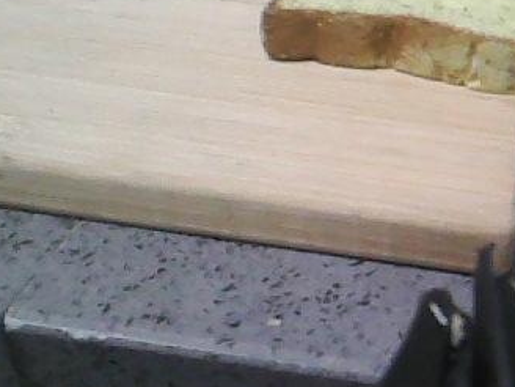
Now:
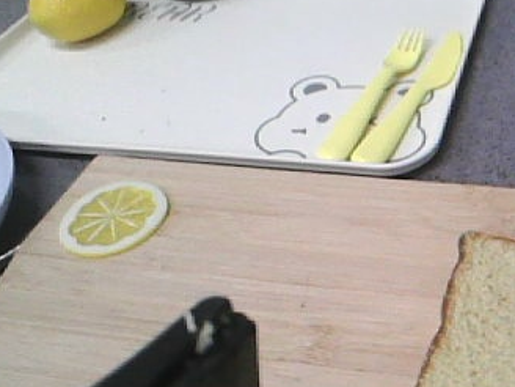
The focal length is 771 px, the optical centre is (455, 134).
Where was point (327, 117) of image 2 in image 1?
out of view
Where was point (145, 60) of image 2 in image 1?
out of view
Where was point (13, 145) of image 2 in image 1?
out of view
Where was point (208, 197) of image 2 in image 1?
out of view
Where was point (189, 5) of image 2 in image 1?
out of view
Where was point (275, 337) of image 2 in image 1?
out of view
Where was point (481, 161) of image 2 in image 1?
out of view
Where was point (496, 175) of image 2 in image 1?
out of view
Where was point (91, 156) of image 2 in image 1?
out of view
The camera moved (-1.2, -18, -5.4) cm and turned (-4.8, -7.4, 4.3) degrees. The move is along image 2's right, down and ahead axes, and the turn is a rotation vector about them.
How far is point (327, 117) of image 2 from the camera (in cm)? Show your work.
Same point in image 1: out of view, so can't triangulate
Depth by eye ≈ 53.0 cm
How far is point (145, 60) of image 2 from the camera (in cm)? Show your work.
Same point in image 1: out of view, so can't triangulate
Depth by eye ≈ 60.4 cm
